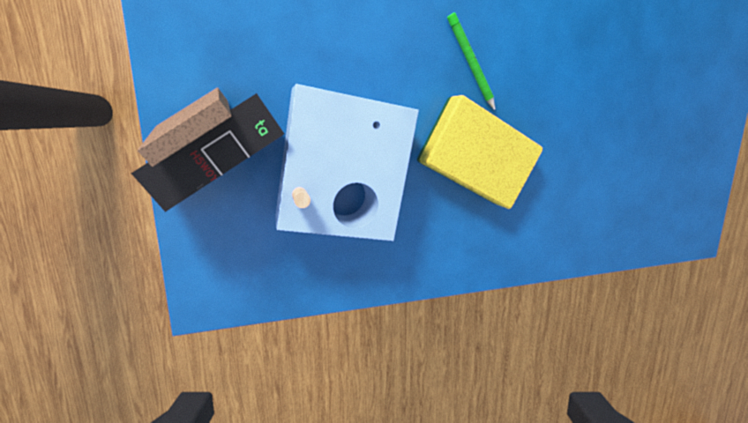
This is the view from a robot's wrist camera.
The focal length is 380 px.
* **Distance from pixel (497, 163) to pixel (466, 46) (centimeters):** 11.4
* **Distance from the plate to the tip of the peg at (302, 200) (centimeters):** 2.2
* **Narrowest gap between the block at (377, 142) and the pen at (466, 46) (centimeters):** 8.0
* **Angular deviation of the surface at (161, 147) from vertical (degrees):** 80
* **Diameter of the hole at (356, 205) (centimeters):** 4.0
